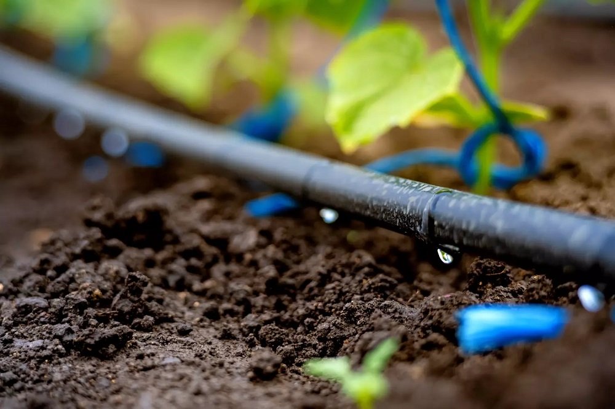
The distance from the camera to the green plant leaf located at column 385, row 83 comes out to 342 millimetres.
